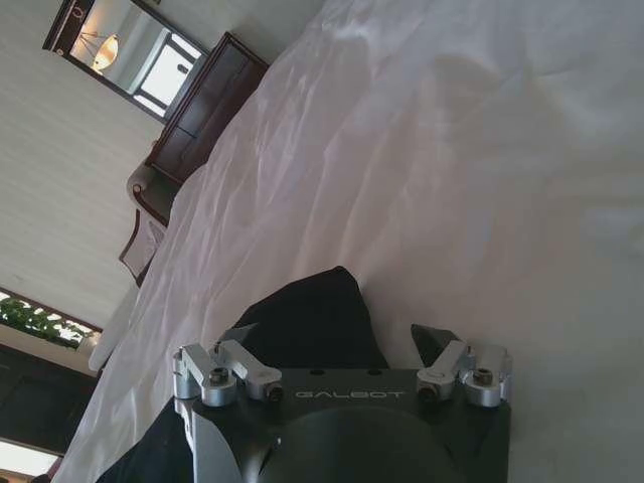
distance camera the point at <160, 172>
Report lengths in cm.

Approximately 315.7cm.

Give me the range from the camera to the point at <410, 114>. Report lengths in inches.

Approximately 13.4in.

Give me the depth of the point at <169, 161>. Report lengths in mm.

Approximately 3043mm.

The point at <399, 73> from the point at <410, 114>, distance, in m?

Approximately 0.075m.

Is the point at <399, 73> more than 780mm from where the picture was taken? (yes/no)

No.

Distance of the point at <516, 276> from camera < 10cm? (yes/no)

No.

